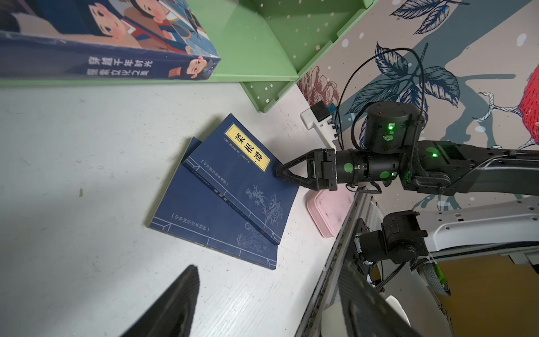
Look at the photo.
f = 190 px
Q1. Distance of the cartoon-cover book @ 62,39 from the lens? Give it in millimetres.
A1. approximately 90 mm

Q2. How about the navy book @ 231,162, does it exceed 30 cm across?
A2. no

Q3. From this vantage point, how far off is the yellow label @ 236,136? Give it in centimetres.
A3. approximately 33.5 cm

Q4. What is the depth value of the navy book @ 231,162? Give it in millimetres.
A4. approximately 303 mm

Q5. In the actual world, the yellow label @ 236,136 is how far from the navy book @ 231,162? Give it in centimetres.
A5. approximately 5.4 cm

